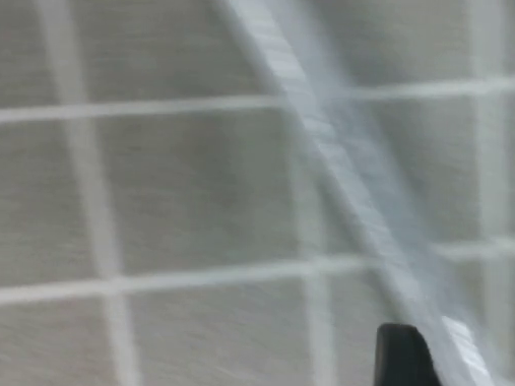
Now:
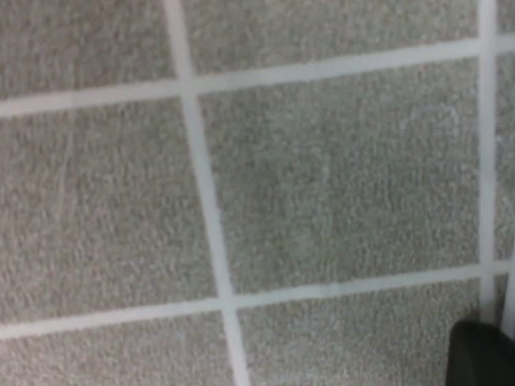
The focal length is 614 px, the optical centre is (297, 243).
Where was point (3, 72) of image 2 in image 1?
out of view
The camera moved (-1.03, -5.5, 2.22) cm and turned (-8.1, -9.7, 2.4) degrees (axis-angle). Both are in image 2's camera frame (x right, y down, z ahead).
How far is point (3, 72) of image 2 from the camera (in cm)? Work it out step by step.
Match in image 1: out of view, so can't triangulate
Depth ≈ 9.9 cm
